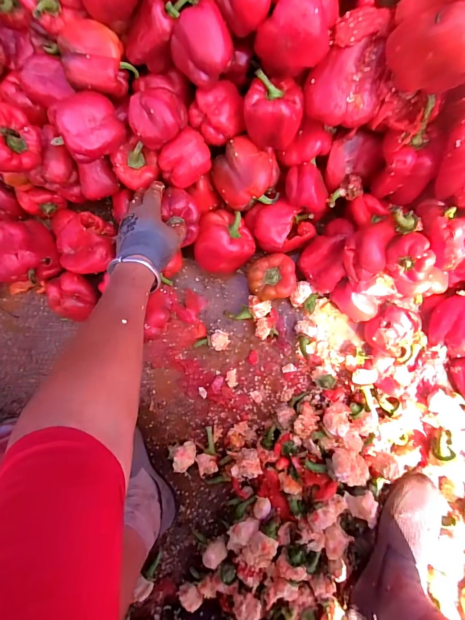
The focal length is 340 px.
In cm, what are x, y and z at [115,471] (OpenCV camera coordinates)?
(-8.0, 11.1, 23.3)

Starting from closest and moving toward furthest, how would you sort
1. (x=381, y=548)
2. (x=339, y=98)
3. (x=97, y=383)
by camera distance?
1. (x=97, y=383)
2. (x=339, y=98)
3. (x=381, y=548)

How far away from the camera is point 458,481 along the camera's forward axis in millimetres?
565

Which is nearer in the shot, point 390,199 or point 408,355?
point 390,199

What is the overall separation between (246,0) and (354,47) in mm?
134

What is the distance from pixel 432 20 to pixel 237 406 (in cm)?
55.7

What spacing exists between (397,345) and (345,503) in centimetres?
26.4

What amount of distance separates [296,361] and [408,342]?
0.184 m

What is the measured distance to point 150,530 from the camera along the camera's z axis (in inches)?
19.81

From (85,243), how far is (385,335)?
0.507m

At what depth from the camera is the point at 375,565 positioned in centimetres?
50.2

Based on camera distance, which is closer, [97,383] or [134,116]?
[97,383]

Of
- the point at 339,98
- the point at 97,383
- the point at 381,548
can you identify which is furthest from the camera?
the point at 381,548

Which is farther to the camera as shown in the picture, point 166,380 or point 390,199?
point 166,380

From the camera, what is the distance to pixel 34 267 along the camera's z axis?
568mm

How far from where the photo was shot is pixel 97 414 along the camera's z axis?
0.245 meters

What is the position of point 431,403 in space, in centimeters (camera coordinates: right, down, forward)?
(34.0, 15.8, 58.0)

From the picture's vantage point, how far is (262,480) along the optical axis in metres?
0.573

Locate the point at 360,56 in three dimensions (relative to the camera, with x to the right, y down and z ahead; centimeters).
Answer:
(15.2, -30.1, 40.5)

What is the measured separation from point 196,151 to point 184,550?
2.157 ft

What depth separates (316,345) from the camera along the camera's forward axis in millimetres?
607

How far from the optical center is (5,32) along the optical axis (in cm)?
52.7

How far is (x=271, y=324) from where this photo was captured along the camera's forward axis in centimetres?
58.7
